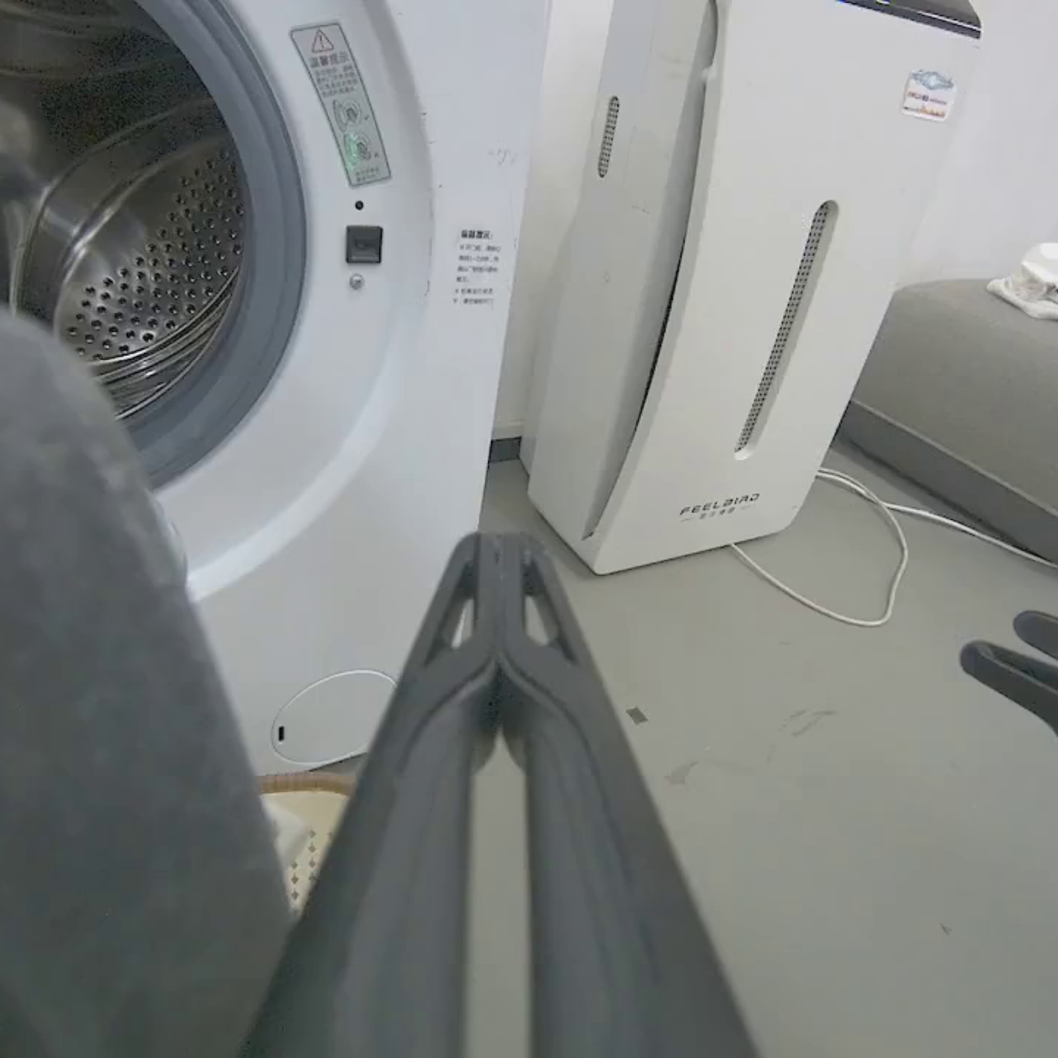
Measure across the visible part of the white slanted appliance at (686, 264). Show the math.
Real span: about 39.6 cm
Endpoints: (567, 238), (884, 309)
Apparent span = sqrt((884 - 567)^2 + (309 - 238)^2) = 325 px
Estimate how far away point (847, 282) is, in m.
0.823
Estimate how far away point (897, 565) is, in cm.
108.2
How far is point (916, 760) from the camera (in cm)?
77.9
